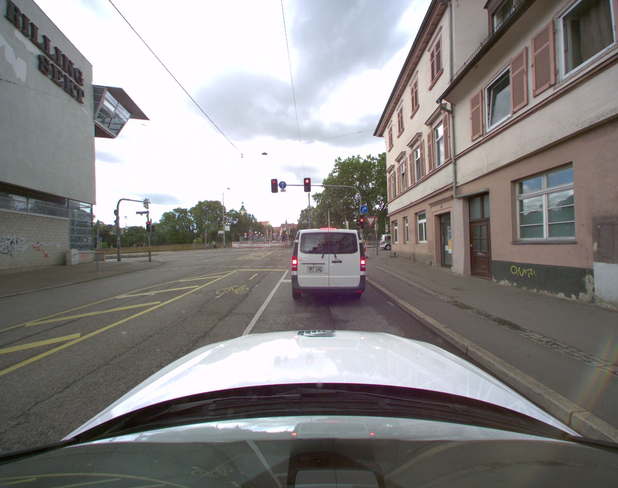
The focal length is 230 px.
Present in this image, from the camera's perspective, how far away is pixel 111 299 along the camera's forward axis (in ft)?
21.0

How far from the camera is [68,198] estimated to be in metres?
15.6

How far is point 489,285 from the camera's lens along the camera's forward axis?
7.14 meters

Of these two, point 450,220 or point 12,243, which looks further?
point 12,243

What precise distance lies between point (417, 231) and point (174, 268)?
48.8 ft

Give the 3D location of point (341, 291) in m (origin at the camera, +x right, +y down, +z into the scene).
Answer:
(0.68, 1.16, 5.58)

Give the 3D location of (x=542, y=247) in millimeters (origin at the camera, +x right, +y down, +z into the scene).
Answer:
(5865, 116, 5917)

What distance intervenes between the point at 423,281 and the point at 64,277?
654 inches

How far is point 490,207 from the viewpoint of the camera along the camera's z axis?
7566 millimetres

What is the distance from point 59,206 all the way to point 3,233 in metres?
4.31

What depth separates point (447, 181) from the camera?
997 centimetres

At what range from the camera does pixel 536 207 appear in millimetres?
6270

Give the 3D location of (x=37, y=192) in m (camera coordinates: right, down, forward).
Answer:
(-16.30, -2.95, 13.67)

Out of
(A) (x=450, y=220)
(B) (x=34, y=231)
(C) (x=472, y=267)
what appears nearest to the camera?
(C) (x=472, y=267)

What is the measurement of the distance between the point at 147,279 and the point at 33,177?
10885mm

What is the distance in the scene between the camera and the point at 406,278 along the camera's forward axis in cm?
885

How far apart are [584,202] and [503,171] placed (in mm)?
2404

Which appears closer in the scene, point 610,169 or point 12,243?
point 610,169

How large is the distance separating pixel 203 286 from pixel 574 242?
33.0 feet

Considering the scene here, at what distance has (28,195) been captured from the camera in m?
14.0

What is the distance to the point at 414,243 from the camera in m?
14.1

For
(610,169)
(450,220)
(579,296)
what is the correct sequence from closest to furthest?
(610,169) → (579,296) → (450,220)
